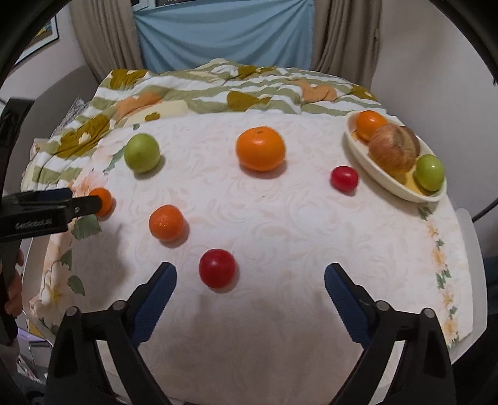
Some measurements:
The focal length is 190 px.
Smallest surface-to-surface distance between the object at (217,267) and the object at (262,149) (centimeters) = 9.8
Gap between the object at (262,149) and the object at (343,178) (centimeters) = 5.8
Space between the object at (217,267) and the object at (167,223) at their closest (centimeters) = 3.6
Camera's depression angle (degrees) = 55
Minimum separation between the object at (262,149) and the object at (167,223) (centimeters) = 8.5
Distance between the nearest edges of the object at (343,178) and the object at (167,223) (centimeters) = 16.5
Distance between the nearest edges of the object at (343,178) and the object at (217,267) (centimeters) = 14.1
